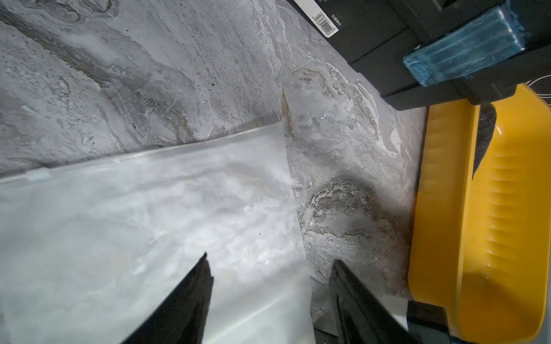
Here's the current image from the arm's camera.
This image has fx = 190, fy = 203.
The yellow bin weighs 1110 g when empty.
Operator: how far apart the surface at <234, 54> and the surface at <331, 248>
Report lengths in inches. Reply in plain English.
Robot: My estimate is 9.7 inches.
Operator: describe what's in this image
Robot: A black two-fingered gripper is over a grey marble-patterned surface with a flat white bag-like sheet on it, with a yellow bin and a black object bearing a barcode label and a clear blue piece on the right.
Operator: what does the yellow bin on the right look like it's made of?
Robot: plastic
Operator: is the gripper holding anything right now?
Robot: no, nothing between the fingers
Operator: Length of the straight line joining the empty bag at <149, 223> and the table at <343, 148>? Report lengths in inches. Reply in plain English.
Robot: Roughly 9.2 inches.
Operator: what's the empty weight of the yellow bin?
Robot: 1110 g
